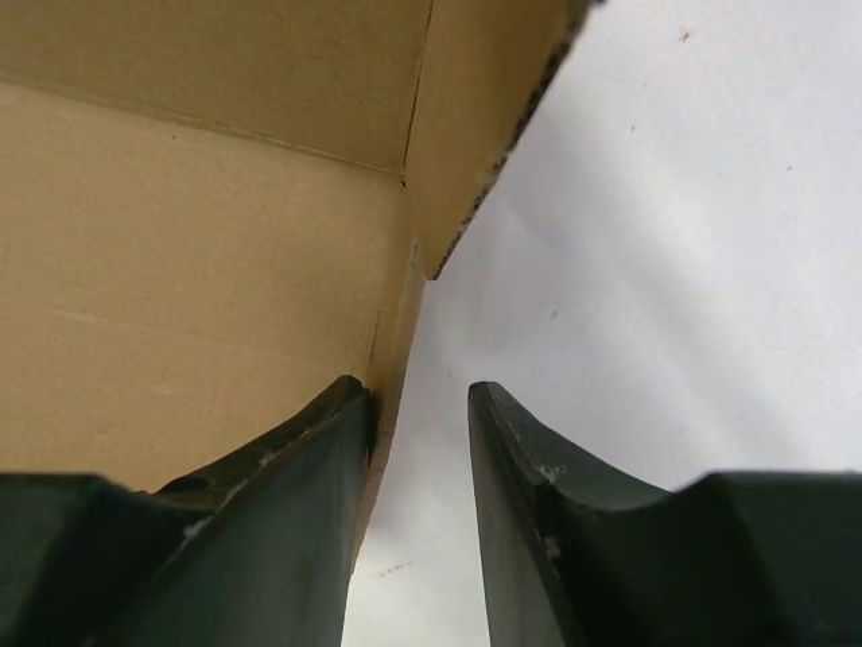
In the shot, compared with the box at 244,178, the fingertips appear lower.
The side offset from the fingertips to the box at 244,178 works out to 4.6 cm to the left.
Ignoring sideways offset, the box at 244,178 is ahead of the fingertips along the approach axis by 3.5 cm.
